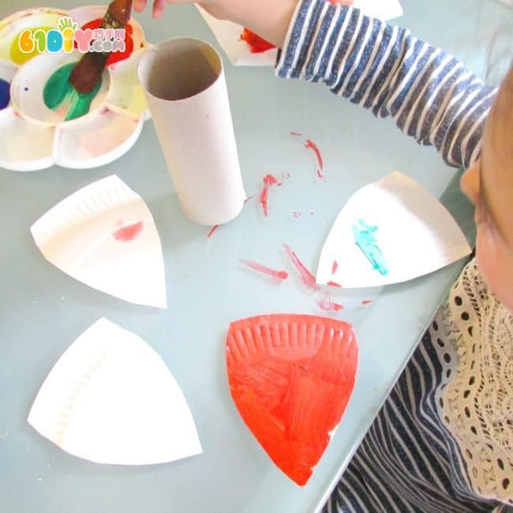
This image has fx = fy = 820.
Prompt: Compute the real length of the toilet paper roll @ <195, 128>.
[a] 10.9 cm
[b] 5.5 cm
[c] 3.9 cm
[d] 7.7 cm
Response: a

Prompt: The toilet paper roll @ <195, 128> width?
[a] 4.2 cm
[b] 2.1 cm
[c] 0.5 cm
[d] 1.1 cm
Response: a

Prompt: Does the cut paper plate piece @ <114, 402> have a width larger than 20 cm?
[a] No
[b] Yes
Response: a

Prompt: The red painted plate piece @ <291, 383> width?
[a] 7.1 cm
[b] 53.7 cm
[c] 14.0 cm
[d] 27.4 cm
Response: a

